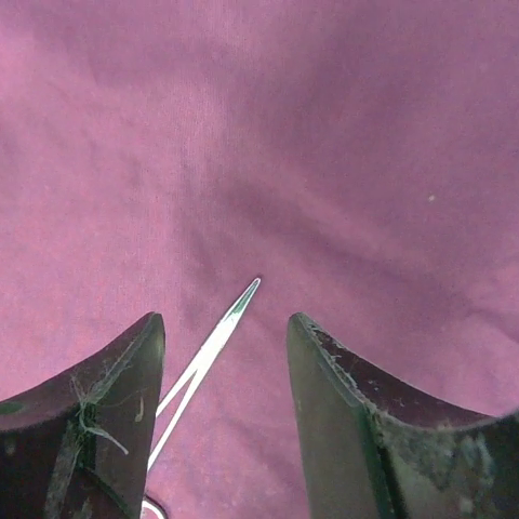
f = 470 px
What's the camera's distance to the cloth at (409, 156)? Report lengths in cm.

About 20 cm.

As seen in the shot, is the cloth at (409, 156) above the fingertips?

Yes.

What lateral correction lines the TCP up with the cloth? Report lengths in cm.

Right by 8 cm.

